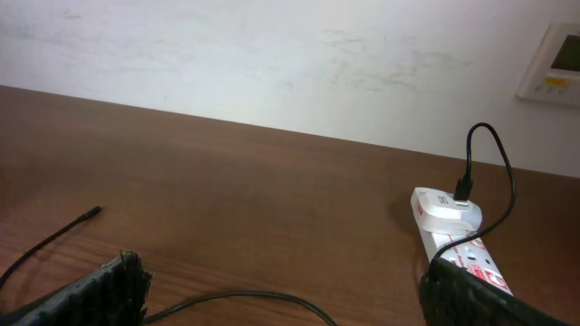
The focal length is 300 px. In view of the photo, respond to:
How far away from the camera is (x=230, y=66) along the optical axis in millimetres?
593

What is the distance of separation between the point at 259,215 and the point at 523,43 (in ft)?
1.734

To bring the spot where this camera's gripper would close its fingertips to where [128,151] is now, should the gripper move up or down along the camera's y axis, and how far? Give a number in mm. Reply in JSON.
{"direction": "up", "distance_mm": 52}

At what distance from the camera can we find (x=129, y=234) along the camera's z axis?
1.087 ft

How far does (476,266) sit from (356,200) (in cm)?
17.1

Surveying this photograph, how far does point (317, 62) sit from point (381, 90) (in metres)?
0.136

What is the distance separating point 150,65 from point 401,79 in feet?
1.672

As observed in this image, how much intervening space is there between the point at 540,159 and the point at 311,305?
597 mm

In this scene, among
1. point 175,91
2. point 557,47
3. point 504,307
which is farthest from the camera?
point 175,91

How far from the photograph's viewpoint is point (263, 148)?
553 millimetres

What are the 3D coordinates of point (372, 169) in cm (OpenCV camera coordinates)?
(15.3, 1.4, 52.8)

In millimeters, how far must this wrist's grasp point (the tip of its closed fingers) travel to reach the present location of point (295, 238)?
267

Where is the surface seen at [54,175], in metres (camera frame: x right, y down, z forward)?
(-0.328, 0.019, 0.411)

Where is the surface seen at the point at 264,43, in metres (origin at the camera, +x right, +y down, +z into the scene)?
(-0.044, -0.226, 0.562)

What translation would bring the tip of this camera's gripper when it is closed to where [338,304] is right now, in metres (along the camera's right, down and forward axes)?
(0.049, 0.103, 0.187)

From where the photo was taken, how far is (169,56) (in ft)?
1.974

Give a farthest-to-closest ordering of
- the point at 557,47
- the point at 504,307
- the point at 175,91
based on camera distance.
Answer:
the point at 175,91, the point at 557,47, the point at 504,307

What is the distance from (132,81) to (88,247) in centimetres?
44.4

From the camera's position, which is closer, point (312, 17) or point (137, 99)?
point (312, 17)

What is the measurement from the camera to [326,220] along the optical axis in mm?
391

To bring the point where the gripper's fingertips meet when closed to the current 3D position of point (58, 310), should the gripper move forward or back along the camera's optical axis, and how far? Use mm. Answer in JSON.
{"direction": "back", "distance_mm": 34}

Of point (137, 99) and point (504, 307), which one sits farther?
point (137, 99)

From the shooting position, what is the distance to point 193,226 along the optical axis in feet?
1.158

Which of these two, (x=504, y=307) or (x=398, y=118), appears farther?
(x=398, y=118)

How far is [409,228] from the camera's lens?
39.5cm

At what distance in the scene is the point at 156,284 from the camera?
0.914 ft

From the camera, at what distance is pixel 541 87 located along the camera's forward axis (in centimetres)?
51.0
